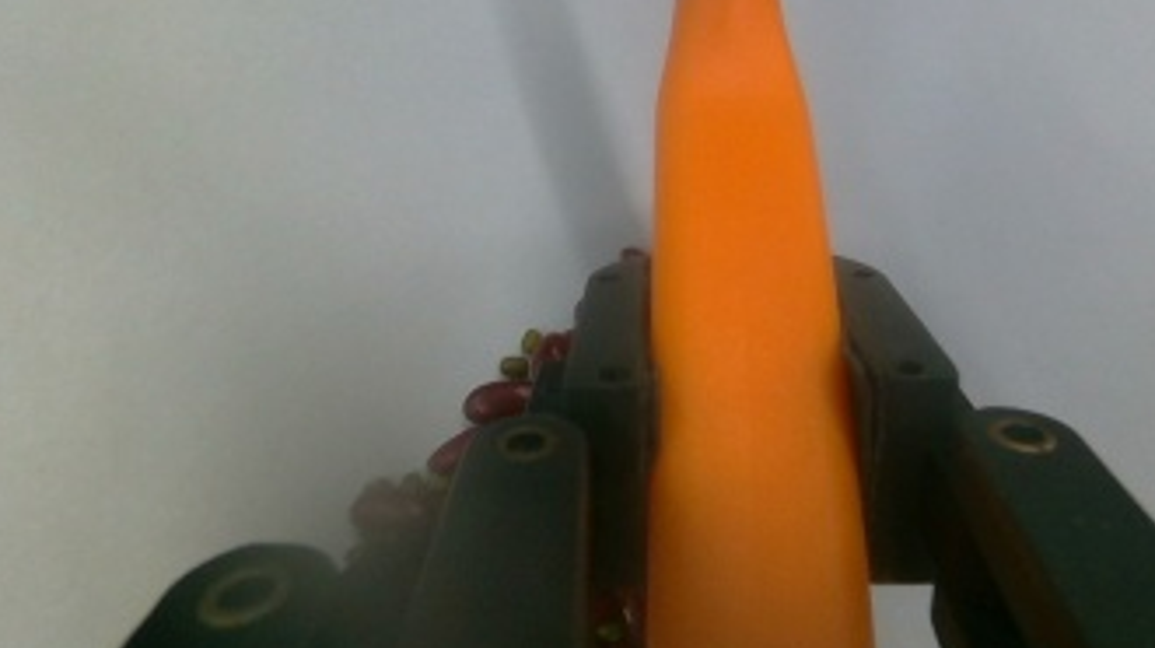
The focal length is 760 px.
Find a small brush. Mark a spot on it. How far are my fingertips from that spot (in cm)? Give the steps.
Where the fingertips would meet: pixel (724, 319), depth ≈ 11.2 cm
Small brush: pixel (736, 292), depth ≈ 8.7 cm
Forward = object depth - fingertip depth = 8.7 - 11.2 = -2.5 cm
Right of the fingertips ≈ 0.0 cm
Down from the fingertips ≈ -0.5 cm
Total distance = √(forward² + right² + down²) = √((-2.5)² + 0.0² + (-0.5)²) = 2.5 cm
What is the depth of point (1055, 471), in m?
0.065
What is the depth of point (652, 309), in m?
0.094
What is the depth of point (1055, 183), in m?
0.186
